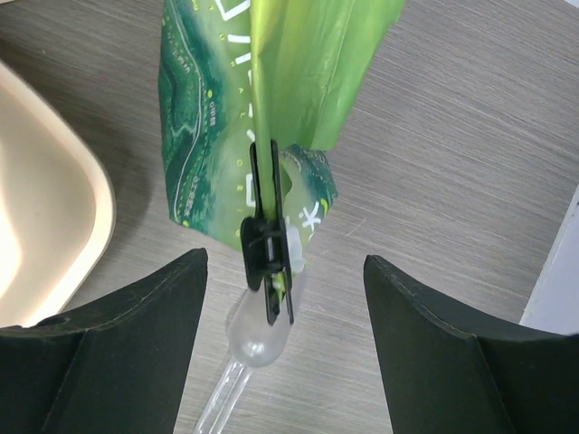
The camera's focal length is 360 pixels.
Give the lateral move that would center the gripper on the black clip @ 264,239. (Unit: inches)
left by 0.4
What's the forward offset of the black clip @ 264,239 from the fingertips along the tool axis, in inches?
0.8
